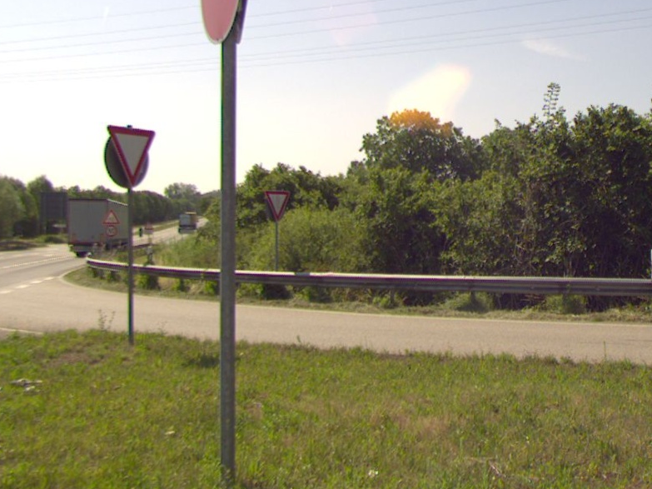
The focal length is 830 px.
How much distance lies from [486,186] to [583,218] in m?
7.63

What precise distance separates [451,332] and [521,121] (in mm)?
12057

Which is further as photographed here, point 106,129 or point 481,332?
point 481,332

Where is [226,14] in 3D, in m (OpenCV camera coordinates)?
(-0.48, -1.12, 4.33)

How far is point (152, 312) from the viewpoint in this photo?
17.6 meters

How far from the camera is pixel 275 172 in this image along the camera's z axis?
5584 cm

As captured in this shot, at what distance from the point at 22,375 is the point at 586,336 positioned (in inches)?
307

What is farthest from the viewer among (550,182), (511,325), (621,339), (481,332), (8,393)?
(550,182)

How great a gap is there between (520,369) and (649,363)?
1868 mm

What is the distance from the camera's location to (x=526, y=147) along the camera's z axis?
23739 millimetres

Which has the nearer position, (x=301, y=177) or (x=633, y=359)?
(x=633, y=359)

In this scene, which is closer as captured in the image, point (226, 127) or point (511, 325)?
point (226, 127)

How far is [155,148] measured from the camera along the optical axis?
11.6 meters

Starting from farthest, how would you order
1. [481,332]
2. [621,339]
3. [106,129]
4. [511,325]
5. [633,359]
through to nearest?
[511,325] → [481,332] → [621,339] → [106,129] → [633,359]

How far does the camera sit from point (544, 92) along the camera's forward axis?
21106 millimetres

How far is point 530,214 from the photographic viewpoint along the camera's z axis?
2455 centimetres

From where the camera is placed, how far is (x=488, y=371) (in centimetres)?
850

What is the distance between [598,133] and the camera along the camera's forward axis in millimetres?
22089

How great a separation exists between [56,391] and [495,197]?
59.2ft

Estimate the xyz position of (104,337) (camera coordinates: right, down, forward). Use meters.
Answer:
(-2.82, 1.17, 11.57)

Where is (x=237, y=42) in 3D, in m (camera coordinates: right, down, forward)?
(-0.45, -1.02, 4.49)

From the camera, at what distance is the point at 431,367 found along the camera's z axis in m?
8.89

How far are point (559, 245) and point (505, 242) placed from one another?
1.61 m
